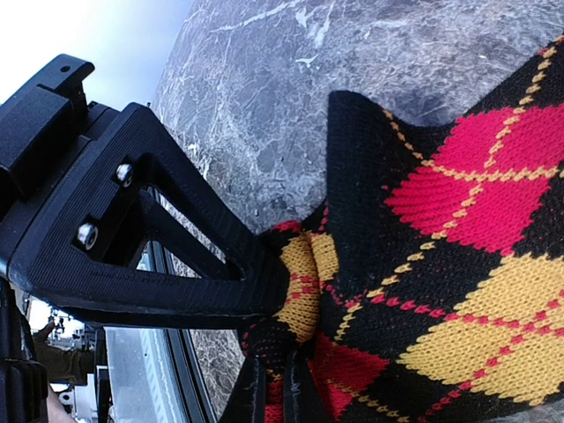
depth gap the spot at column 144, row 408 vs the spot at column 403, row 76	0.178m
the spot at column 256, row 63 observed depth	0.176m
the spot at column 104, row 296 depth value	0.065m
